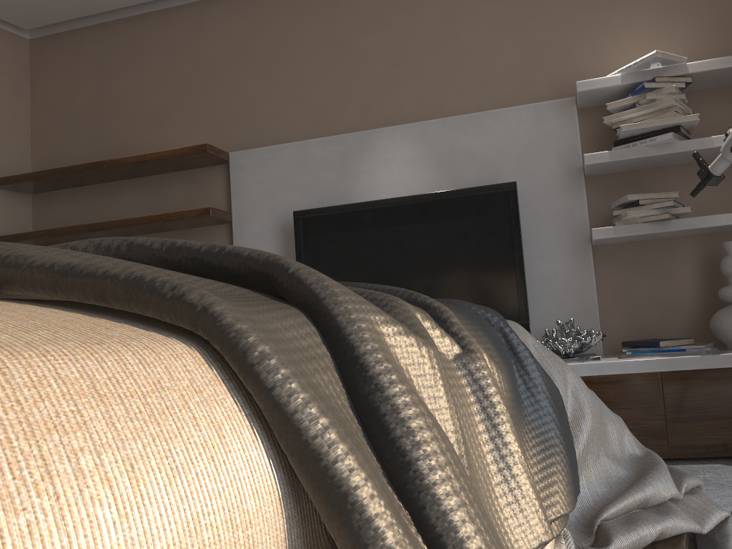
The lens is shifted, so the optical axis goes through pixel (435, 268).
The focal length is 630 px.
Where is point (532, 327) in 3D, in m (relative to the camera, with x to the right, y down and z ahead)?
(0.45, 0.27, 2.89)

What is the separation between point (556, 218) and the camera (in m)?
2.91

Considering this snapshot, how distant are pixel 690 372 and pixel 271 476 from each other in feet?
7.45

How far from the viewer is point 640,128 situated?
8.53ft

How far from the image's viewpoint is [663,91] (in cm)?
258

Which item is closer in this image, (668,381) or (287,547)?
(287,547)

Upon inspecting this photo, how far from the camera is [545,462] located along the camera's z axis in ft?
2.21

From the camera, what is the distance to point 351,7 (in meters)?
3.30

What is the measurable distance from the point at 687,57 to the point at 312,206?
1919 millimetres

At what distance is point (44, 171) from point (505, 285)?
101 inches

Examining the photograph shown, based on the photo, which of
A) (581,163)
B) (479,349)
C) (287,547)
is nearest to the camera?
(287,547)

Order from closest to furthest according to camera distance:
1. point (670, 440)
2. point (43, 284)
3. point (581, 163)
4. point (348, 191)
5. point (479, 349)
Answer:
point (43, 284) → point (479, 349) → point (670, 440) → point (581, 163) → point (348, 191)

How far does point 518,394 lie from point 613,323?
88.3 inches

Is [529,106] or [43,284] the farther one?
[529,106]

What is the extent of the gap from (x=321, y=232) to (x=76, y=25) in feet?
6.97

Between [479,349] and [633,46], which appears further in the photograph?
[633,46]

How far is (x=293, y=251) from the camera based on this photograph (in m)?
3.22

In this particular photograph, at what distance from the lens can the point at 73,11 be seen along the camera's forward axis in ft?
11.6

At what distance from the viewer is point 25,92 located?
12.2ft

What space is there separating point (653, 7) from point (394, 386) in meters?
3.00

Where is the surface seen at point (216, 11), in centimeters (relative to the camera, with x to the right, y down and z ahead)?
(-121, -142, 349)

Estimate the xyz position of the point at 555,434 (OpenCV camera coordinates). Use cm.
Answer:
(14, 19, 71)

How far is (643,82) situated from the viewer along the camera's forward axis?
2.70 m
